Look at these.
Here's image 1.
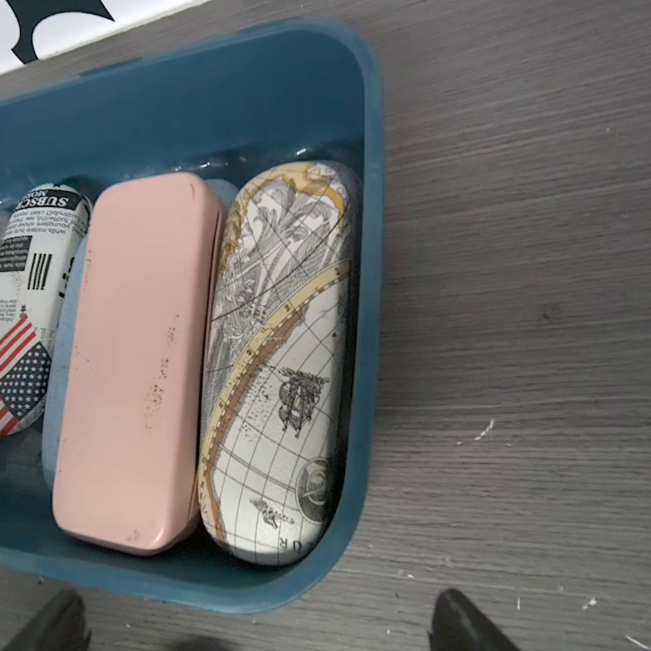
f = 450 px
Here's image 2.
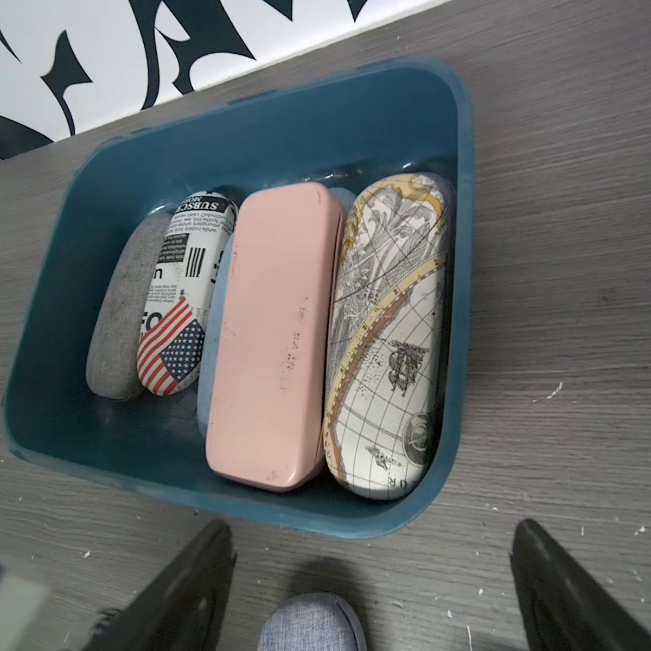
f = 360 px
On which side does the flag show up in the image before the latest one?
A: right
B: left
B
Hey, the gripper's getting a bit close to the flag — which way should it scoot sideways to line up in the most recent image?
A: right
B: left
B
